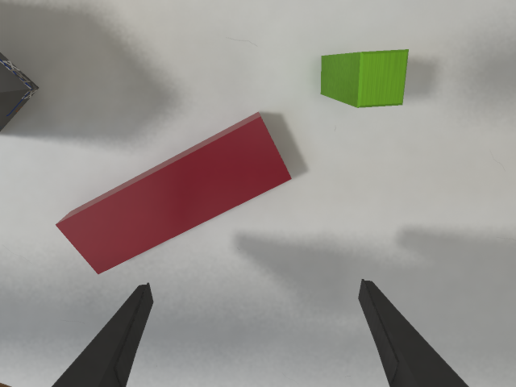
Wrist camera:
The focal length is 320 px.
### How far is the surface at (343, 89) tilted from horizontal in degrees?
90 deg

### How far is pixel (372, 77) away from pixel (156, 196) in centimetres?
11.2 centimetres

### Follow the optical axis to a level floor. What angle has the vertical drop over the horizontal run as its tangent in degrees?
68 deg

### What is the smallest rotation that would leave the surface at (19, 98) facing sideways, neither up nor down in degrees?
0 deg

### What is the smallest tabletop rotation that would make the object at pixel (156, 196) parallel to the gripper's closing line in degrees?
26 deg

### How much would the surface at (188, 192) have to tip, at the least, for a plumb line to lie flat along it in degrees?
90 deg

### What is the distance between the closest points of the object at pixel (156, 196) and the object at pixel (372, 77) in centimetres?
3.2 centimetres

